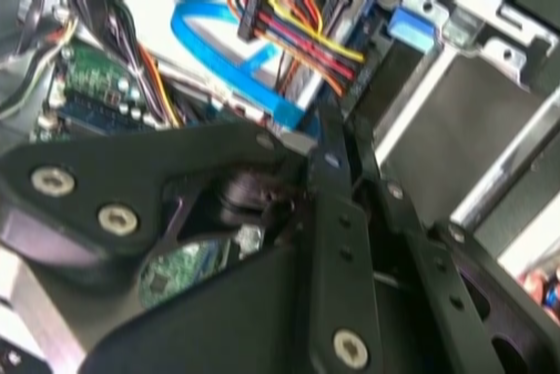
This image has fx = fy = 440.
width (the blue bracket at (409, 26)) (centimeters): 1.0
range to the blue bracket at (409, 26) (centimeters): 15.3
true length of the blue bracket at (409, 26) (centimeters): 1.8
